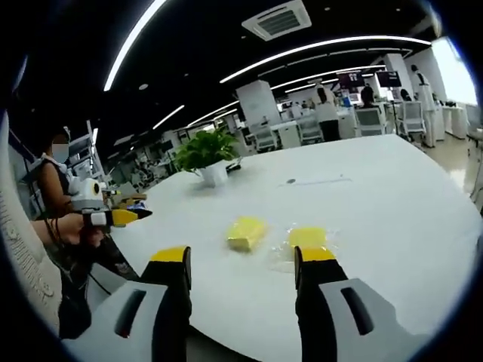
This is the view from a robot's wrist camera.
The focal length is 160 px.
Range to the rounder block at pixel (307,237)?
28.6 cm.
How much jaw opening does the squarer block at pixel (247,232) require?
10.5 cm.
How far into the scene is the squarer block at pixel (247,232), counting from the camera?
37.4 cm.
